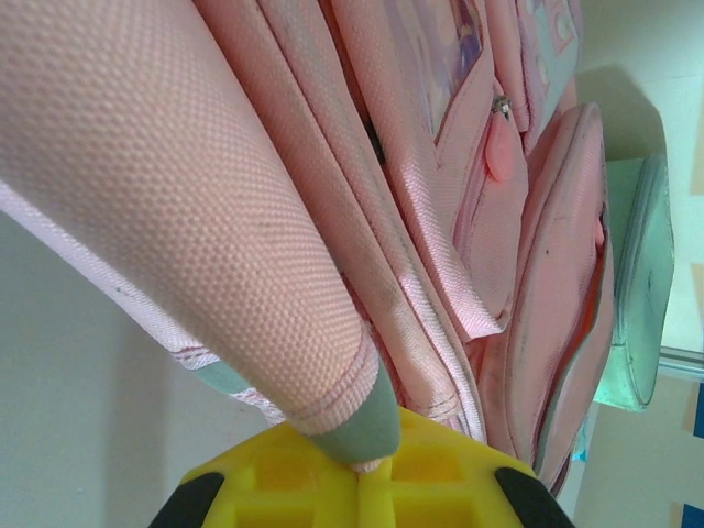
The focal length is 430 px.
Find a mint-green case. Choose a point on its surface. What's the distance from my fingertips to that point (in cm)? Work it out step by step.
Where the fingertips would meet: at (359, 424), depth ≈ 9.4 cm
Mint-green case: at (641, 228), depth ≈ 41.3 cm
Forward = object depth - fingertip depth = 41.3 - 9.4 = 31.9 cm
Right of the fingertips ≈ 27.7 cm
Down from the fingertips ≈ -6.9 cm
Straight-line distance = sqrt(forward^2 + right^2 + down^2) = sqrt(31.9^2 + 27.7^2 + (-6.9)^2) = 42.8 cm
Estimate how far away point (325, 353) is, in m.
0.059
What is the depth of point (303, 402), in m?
0.059
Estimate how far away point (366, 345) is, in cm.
6.5
